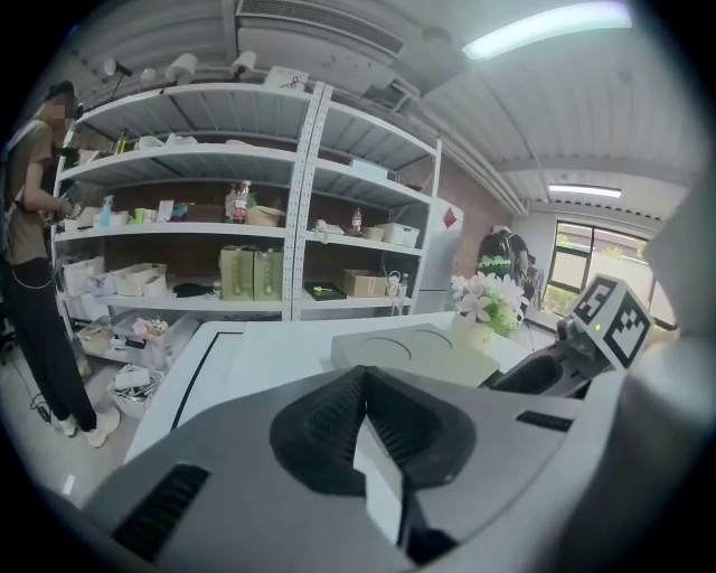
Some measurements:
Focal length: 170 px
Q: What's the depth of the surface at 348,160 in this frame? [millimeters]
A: 1422
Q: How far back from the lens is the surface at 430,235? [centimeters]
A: 128
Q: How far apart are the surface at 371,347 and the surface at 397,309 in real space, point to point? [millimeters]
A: 1190
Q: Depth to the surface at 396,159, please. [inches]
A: 53
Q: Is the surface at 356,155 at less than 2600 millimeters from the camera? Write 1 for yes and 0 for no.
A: 1
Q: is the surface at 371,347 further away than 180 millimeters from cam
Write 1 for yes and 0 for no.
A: 1
